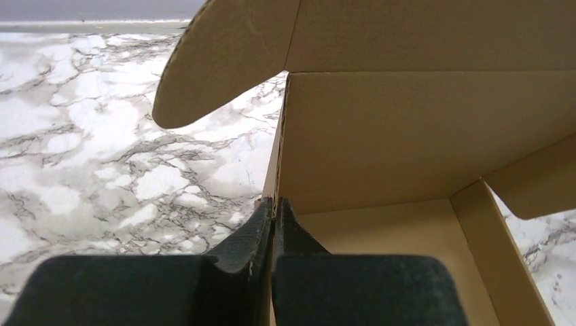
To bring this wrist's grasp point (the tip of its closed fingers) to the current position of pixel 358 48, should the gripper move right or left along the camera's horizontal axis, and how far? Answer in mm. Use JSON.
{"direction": "right", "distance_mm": 34}

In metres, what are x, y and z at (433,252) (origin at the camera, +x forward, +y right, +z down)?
(0.340, 0.166, 0.101)

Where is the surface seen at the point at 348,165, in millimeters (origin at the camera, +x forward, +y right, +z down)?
(230, 45, -1)

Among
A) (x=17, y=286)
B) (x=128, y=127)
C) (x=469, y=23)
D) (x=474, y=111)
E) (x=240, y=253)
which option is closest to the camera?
(x=240, y=253)

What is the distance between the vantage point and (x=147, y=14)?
17.88 inches

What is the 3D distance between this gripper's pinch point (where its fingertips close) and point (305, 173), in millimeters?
84

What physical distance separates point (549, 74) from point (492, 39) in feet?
0.20

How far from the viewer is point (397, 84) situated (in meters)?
0.14

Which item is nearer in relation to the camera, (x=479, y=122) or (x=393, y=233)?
(x=479, y=122)

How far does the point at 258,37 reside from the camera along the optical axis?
0.329 feet

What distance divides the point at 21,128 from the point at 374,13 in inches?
16.68

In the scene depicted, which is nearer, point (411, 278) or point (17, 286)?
point (411, 278)

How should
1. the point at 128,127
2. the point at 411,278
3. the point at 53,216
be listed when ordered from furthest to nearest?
1. the point at 128,127
2. the point at 53,216
3. the point at 411,278

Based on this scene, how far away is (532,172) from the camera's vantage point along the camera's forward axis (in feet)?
0.87

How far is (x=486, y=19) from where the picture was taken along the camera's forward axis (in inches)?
4.38

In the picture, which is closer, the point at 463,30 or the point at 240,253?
the point at 240,253

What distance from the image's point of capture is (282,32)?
0.10 meters

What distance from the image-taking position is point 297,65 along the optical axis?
0.12 metres

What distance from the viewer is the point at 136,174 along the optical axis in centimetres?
33.9

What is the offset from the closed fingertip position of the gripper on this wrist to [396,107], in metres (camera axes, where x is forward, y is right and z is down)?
(0.013, 0.065, -0.051)

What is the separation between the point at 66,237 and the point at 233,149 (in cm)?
19.8

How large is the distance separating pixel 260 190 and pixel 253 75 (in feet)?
0.81

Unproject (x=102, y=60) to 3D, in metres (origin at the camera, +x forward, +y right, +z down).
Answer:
(0.406, -0.263, -0.147)

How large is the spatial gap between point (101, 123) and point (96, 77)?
77 millimetres

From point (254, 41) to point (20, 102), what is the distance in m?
0.41

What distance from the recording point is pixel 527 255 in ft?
1.20

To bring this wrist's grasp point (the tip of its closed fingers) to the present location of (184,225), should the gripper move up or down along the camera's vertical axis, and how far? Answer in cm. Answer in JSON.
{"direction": "down", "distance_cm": 4.5}
